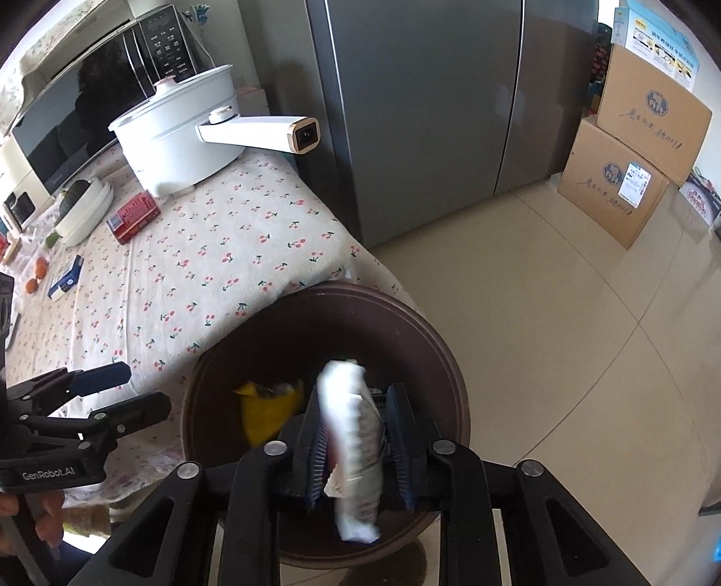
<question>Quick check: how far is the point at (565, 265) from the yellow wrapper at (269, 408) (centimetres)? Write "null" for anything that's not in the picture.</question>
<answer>73.7 cm</answer>
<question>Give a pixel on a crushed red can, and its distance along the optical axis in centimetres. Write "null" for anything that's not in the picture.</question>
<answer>null</answer>
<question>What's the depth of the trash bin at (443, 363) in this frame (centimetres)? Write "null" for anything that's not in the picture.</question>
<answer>23.4 cm</answer>
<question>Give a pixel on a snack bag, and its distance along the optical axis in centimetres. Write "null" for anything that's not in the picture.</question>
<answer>(355, 449), 8.8 cm</answer>
